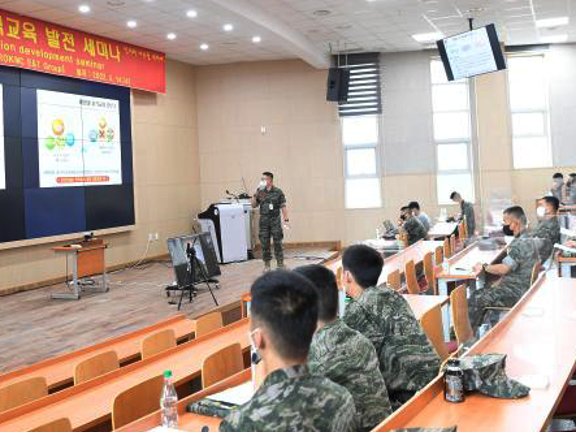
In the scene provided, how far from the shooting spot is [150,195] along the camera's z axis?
12310mm

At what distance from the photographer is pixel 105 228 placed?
1092cm

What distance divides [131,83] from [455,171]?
7.00m

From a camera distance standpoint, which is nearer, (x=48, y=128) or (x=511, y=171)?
(x=48, y=128)

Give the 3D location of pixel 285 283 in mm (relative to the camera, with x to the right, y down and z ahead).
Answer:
(-8, 209, 1980)

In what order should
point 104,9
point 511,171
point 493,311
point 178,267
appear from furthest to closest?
point 511,171 → point 104,9 → point 178,267 → point 493,311

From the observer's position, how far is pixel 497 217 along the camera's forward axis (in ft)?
38.9

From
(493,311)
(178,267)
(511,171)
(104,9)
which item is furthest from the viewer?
(511,171)

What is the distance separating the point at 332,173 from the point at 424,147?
2065 mm

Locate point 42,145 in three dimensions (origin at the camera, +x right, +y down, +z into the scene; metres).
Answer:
(-3.73, -1.07, 9.69)

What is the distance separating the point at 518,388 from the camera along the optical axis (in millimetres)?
2592

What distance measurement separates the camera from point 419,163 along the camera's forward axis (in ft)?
45.1

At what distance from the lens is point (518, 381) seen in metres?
2.67

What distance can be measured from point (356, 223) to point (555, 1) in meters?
5.75

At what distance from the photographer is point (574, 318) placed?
13.0ft

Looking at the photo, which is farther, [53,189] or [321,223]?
[321,223]

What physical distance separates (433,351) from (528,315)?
4.32 feet

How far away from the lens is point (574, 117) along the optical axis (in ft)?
46.0

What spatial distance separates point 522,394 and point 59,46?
9.15 metres

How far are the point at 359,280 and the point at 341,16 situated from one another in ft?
26.9

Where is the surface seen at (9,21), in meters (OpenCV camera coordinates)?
(-3.90, -2.72, 8.98)

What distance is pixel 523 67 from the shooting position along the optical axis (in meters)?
14.3

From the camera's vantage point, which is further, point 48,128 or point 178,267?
point 48,128
